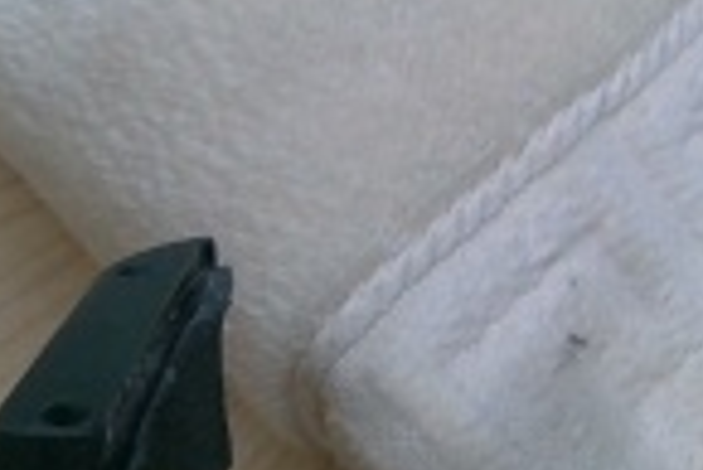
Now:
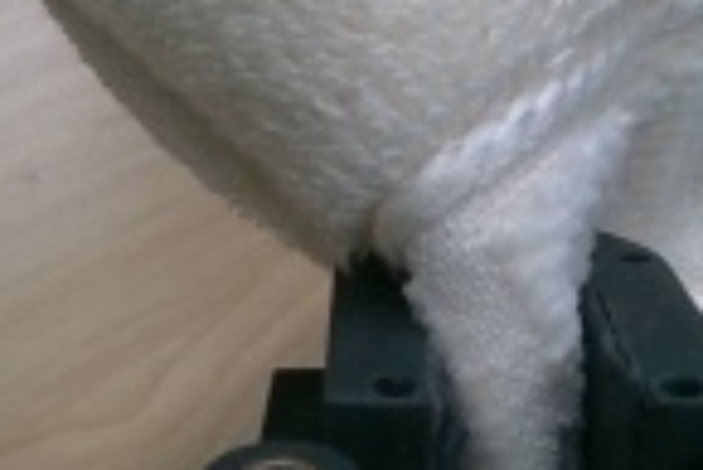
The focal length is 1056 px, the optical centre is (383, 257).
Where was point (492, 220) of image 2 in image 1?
moved
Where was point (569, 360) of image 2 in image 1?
moved
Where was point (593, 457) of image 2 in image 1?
on the gripper
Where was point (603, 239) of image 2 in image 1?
moved
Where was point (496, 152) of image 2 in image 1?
moved
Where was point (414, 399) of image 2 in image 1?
on the gripper
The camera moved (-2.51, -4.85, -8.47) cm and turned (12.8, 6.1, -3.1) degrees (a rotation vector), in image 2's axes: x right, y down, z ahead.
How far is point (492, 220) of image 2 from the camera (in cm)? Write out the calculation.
In image 1: it moved, so can't triangulate
Estimated depth: about 8.8 cm
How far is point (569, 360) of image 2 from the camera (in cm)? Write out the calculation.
In image 1: it moved, so can't triangulate
Estimated depth: about 9.0 cm
